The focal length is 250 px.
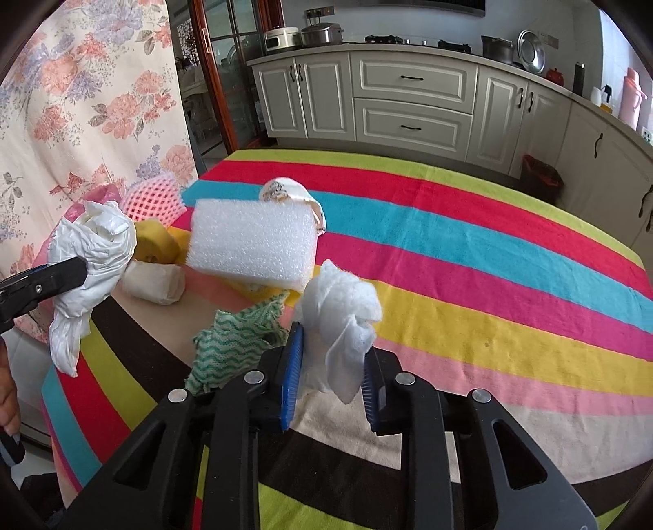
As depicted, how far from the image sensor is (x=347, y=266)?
218 mm

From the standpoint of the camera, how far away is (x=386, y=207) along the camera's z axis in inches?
10.45

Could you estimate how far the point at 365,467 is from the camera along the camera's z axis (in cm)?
11.6

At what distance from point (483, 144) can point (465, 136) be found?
0.12 metres

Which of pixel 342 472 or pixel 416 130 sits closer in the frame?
pixel 342 472

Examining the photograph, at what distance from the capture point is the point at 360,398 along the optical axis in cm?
14.6

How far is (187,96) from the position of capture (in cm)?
205.7

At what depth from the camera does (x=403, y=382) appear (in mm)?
76

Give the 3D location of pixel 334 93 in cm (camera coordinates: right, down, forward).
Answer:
(4.5, -112.7, 133.1)

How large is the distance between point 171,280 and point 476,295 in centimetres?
26.9

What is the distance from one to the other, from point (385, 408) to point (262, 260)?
0.11 meters

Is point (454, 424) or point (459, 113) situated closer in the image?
point (454, 424)

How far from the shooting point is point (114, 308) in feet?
0.72

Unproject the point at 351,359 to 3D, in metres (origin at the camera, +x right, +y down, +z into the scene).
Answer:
(0.010, 0.038, 0.102)

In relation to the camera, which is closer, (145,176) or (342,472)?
(342,472)

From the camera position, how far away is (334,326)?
10.8 centimetres

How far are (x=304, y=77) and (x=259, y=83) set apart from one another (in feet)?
1.28
